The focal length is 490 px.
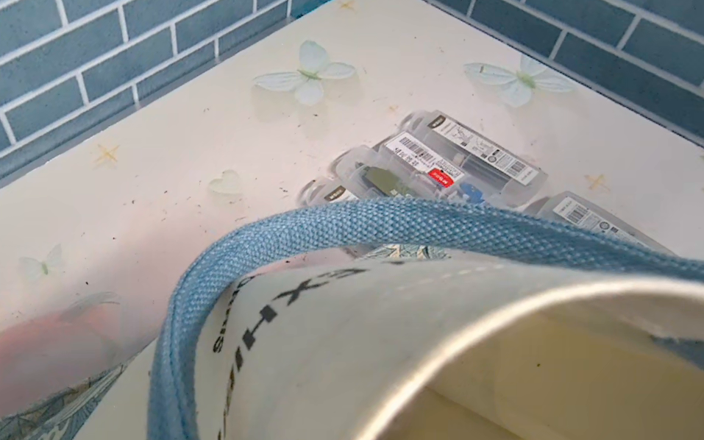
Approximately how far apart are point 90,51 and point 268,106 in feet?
0.656

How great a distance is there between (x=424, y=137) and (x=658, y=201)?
0.735ft

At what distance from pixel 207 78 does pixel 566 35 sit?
0.446m

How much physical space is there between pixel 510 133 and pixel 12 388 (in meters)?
0.547

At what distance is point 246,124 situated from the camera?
56.6 centimetres

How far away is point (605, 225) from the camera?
54.5cm

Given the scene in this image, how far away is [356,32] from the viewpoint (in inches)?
27.74

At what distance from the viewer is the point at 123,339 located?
0.375 m

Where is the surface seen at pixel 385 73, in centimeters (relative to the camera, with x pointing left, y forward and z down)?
(-2.8, 65.8, -15.2)

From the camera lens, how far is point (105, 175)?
1.592ft

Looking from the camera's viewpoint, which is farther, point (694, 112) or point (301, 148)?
point (694, 112)

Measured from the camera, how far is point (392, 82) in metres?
0.648

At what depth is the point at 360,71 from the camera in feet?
2.148

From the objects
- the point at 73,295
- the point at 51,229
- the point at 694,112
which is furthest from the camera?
the point at 694,112

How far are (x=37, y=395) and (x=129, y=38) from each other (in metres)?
0.384

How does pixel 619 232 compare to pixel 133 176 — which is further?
pixel 619 232

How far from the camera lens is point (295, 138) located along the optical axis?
56.3 centimetres

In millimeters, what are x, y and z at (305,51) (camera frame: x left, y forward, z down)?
(66, 665, -186)

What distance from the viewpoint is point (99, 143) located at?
0.511 metres

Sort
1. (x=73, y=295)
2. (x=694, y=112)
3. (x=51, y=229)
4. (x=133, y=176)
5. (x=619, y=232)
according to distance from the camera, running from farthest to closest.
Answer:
1. (x=694, y=112)
2. (x=619, y=232)
3. (x=133, y=176)
4. (x=51, y=229)
5. (x=73, y=295)

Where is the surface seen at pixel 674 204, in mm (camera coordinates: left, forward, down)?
(-291, 578, -3)

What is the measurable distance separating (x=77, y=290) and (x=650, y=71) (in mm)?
675

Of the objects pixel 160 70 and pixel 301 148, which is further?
pixel 160 70
